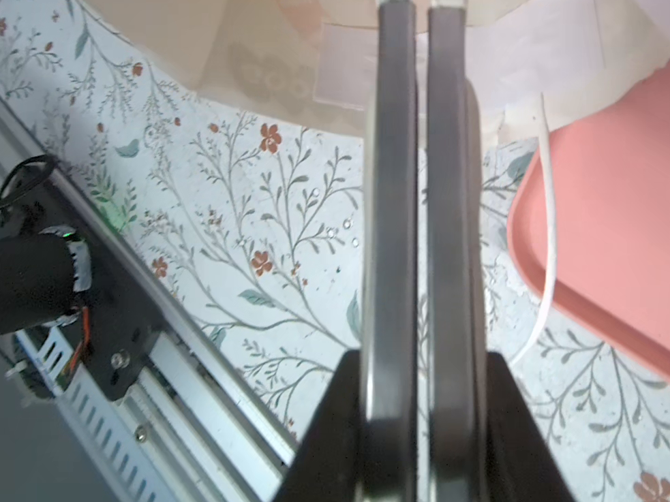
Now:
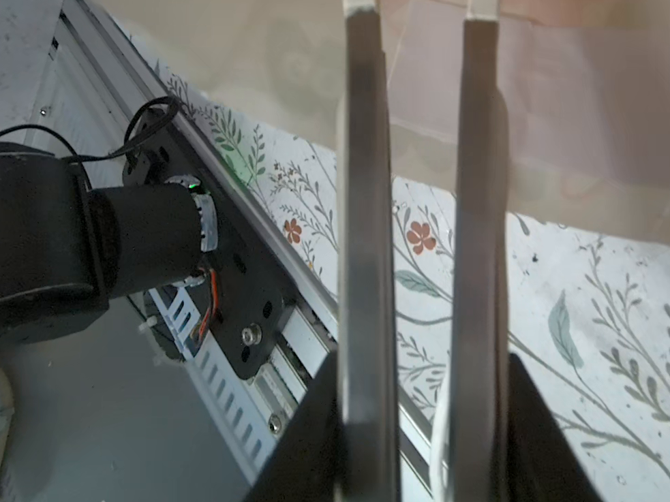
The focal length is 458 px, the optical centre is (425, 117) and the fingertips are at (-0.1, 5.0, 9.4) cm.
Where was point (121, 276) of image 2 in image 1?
out of view
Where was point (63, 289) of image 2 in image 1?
out of view
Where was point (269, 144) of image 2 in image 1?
[140, 195]
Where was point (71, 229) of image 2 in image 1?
out of view
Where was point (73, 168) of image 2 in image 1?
out of view
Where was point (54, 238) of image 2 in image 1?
out of view
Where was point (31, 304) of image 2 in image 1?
out of view
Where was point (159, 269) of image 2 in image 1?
[33, 309]
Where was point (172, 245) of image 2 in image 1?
[46, 288]
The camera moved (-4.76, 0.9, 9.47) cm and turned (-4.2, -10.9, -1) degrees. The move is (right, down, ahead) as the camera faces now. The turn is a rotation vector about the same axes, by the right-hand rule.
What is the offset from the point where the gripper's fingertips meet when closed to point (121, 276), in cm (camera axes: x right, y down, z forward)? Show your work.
Same point in image 1: out of view, so can't triangulate
Depth ≈ 25.7 cm
Right of the camera ≈ -17.1 cm
Down from the camera ≈ 8.3 cm
From the fingertips = (right, down, depth) − fingertips = (-17.1, 8.3, 25.7) − (-0.1, 5.0, 9.4) = (-17.0, 3.3, 16.3) cm
If I closed now, would that point be between the fingertips? no
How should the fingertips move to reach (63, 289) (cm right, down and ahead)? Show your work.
Same point in image 1: out of view, so can't triangulate
Depth ≈ 21.6 cm
Right of the camera ≈ -17.1 cm
Down from the camera ≈ 7.6 cm
From the fingertips = (right, down, depth) − fingertips = (-17.1, 7.6, 21.6) − (-0.1, 5.0, 9.4) = (-17.0, 2.6, 12.2) cm
If I closed now, would that point be between the fingertips? no
